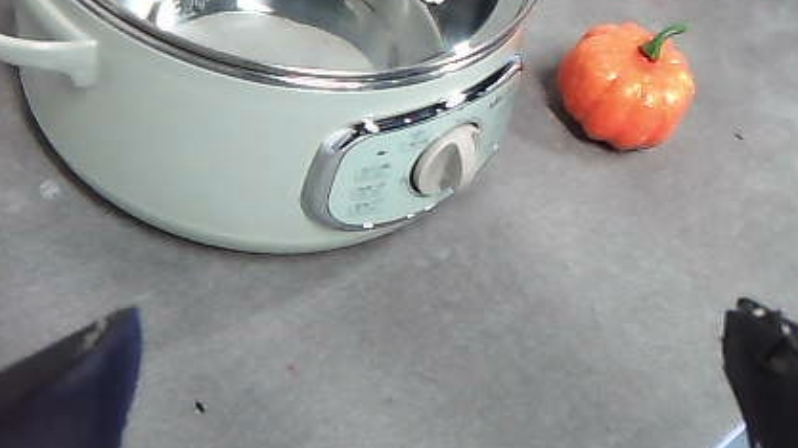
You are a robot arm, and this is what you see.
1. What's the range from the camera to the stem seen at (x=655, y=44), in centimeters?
52.8
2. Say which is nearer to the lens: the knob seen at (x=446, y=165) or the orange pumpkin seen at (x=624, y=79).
knob
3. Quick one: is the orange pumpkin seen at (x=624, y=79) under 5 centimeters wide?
No
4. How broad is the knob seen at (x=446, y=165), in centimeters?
3.4
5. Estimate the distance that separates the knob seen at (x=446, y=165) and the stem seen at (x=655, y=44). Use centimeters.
20.4
